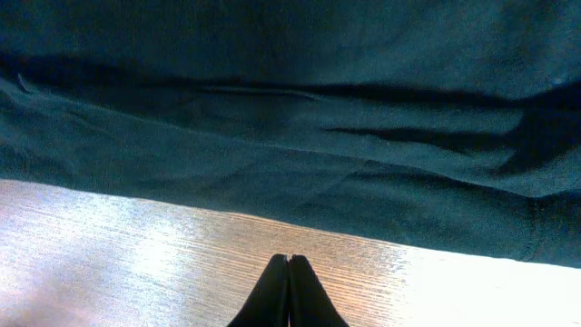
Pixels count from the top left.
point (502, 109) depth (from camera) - 119 mm.
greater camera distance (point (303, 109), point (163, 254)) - Point (163, 254).
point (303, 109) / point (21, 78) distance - 185 mm.
